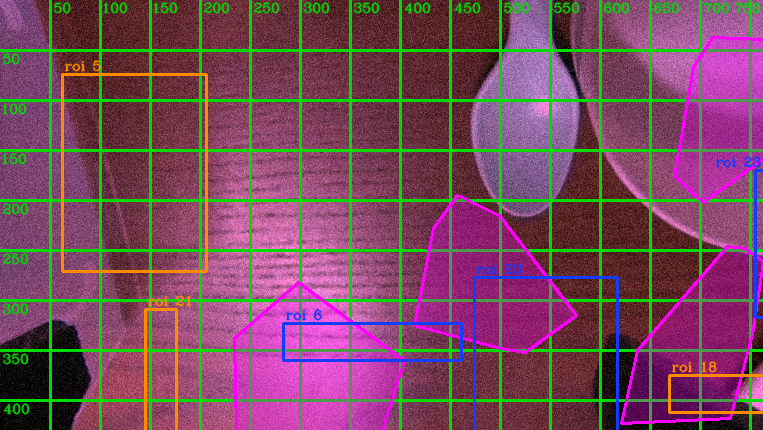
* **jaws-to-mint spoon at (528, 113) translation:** Right: 6.1 cm, up: 2.0 cm, forward: 8.9 cm
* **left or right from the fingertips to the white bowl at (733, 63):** Right
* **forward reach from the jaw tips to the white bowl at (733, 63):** 9.3 cm
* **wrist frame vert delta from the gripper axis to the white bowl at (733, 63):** Up: 3.5 cm
